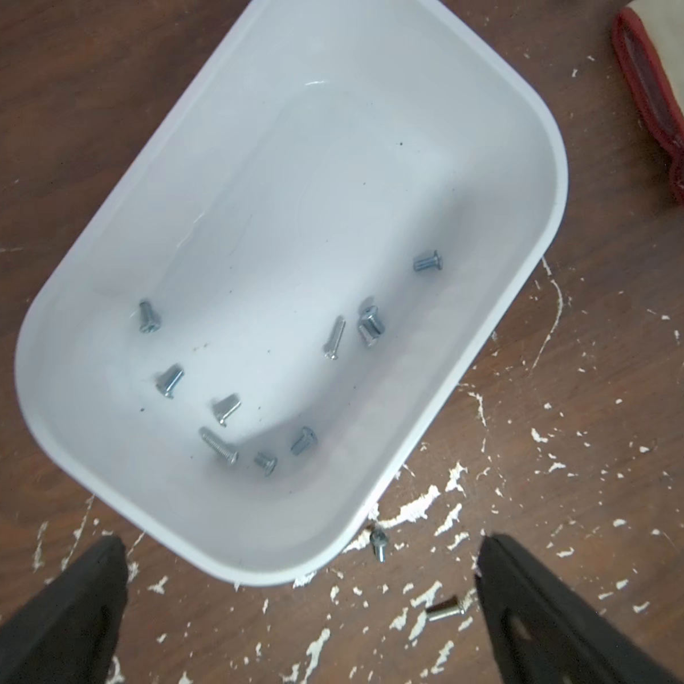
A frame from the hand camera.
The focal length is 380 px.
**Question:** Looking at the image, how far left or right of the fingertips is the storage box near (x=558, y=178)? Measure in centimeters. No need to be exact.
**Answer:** right 12 cm

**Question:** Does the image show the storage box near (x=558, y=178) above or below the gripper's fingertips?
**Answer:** above

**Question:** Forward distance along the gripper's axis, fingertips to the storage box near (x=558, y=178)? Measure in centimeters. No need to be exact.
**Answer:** 12 cm

